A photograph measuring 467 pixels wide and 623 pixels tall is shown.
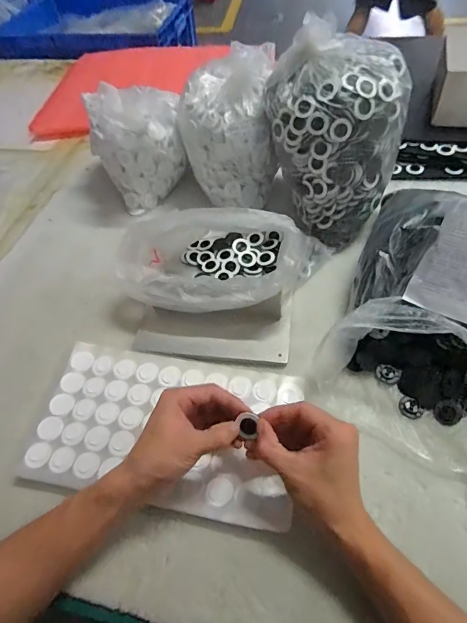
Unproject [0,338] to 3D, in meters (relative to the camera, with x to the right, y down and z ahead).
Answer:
(-0.318, 0.036, 0.538)

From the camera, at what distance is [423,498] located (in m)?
0.394

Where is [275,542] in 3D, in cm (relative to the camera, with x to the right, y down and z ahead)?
(3.9, 21.4, 36.6)

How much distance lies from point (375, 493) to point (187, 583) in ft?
0.655

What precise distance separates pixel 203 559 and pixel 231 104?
56.8cm

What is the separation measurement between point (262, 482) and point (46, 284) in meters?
0.428

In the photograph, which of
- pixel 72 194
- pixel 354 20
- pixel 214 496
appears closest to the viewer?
pixel 214 496

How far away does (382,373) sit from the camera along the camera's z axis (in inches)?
18.33

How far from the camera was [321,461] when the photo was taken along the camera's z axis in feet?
1.080

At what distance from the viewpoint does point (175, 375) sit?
0.472m

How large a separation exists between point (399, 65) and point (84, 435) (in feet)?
1.907

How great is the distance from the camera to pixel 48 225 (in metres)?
0.674

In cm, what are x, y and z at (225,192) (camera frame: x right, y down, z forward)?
(-1.3, -19.3, 64.0)

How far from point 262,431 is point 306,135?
0.374m

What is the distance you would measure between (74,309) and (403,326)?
431 mm

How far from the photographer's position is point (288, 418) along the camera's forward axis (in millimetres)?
361

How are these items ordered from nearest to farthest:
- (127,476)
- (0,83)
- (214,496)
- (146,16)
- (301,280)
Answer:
1. (127,476)
2. (214,496)
3. (301,280)
4. (0,83)
5. (146,16)

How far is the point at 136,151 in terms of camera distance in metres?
0.630

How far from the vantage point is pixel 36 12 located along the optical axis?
1.232 m

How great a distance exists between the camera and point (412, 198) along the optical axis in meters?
0.532

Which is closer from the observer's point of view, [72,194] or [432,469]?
[432,469]

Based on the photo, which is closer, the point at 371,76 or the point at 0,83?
the point at 371,76
